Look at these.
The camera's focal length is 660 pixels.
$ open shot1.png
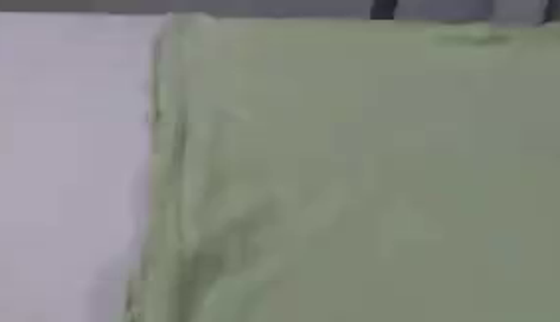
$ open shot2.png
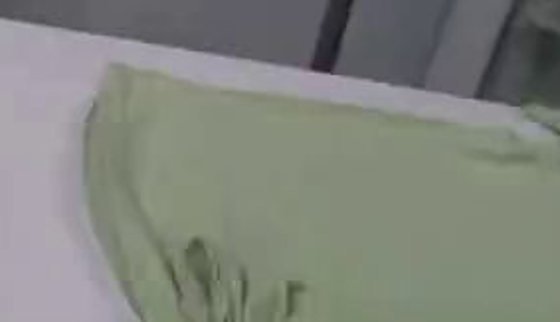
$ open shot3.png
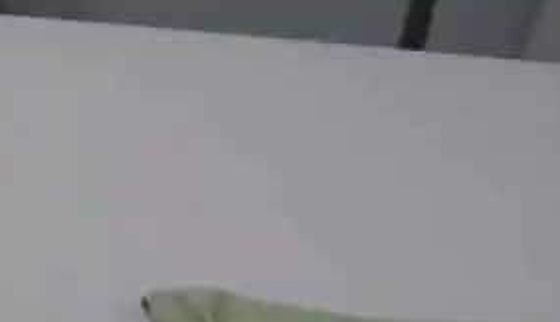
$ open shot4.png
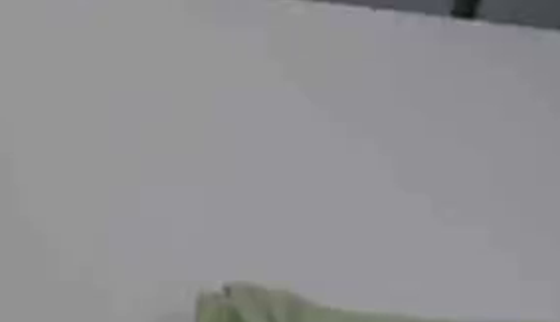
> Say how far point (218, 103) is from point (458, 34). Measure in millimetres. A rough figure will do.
Taking depth into account, point (218, 103) and point (458, 34) are 278 millimeters apart.
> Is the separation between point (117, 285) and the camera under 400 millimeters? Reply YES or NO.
YES
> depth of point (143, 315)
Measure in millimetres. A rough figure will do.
The depth at point (143, 315) is 299 millimeters.
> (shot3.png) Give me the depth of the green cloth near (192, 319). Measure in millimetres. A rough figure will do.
As far as I can tell, the green cloth near (192, 319) is 240 millimeters from the camera.
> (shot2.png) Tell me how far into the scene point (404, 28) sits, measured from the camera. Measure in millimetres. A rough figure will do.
Relative to the camera, point (404, 28) sits at a depth of 1862 millimeters.
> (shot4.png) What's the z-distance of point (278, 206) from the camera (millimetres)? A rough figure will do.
Looking through the camera, point (278, 206) is about 386 millimeters away.
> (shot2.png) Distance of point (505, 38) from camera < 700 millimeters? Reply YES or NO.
NO
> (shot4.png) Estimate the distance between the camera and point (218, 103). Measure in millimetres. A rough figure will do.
The depth of point (218, 103) is 477 millimeters.
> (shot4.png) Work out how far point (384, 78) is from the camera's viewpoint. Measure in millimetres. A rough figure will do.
Relative to the camera, point (384, 78) sits at a depth of 551 millimeters.
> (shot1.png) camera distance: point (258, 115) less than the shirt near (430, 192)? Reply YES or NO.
NO
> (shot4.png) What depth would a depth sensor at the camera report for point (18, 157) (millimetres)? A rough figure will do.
In camera coordinates, point (18, 157) has a depth of 387 millimeters.
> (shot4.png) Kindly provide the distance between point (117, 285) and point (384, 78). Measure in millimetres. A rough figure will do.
The real-world distance between point (117, 285) and point (384, 78) is approximately 315 millimeters.
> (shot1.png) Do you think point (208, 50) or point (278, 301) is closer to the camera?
Weighing point (208, 50) against point (278, 301) for camera distance, the nearer is point (278, 301).
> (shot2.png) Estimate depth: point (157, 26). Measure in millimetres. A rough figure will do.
Measured from the camera, point (157, 26) is 1761 millimeters away.
